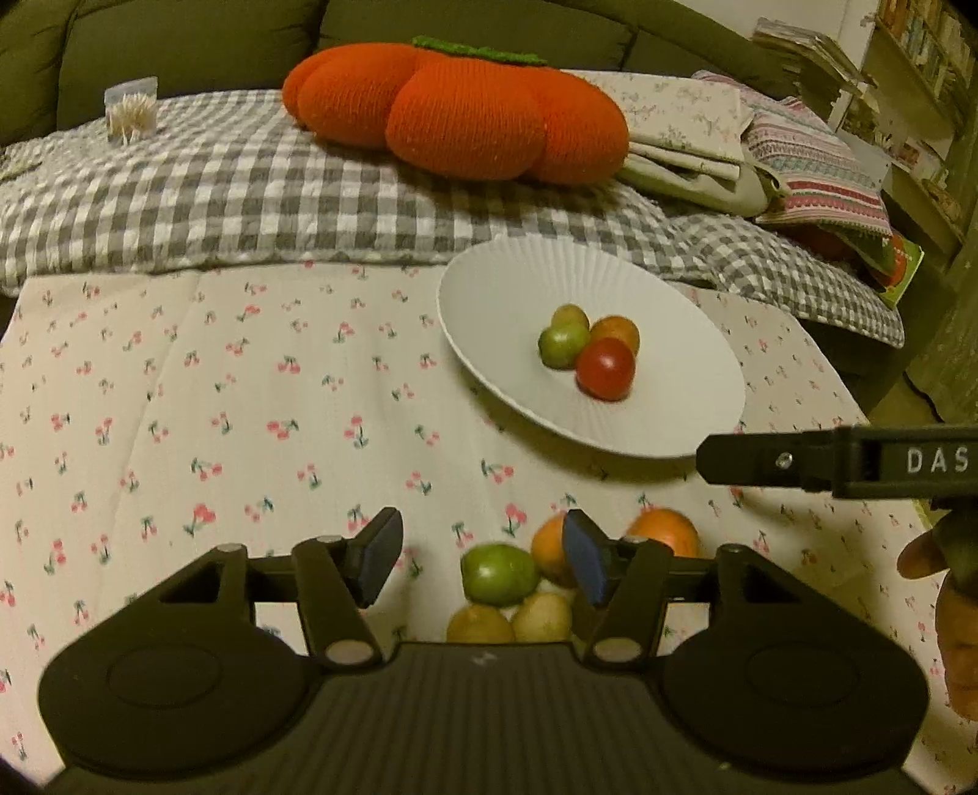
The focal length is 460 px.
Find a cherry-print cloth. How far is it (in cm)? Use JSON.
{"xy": [178, 415], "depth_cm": 21.5}
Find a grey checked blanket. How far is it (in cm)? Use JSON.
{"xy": [229, 183], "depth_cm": 29.5}
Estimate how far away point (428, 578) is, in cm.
19.0
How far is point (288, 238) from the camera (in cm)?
30.9
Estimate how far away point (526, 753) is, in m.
0.042
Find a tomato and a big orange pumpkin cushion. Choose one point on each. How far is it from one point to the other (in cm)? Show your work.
Tomato: at (606, 362), depth ≈ 27.0 cm
Big orange pumpkin cushion: at (456, 117), depth ≈ 29.6 cm
Offset across the image ≈ 21.7 cm
Depth offset = 29.6 − 27.0 = 2.6 cm
Distance = √(offset across the image² + depth offset²) = √(21.7² + 2.6²) = 21.9 cm
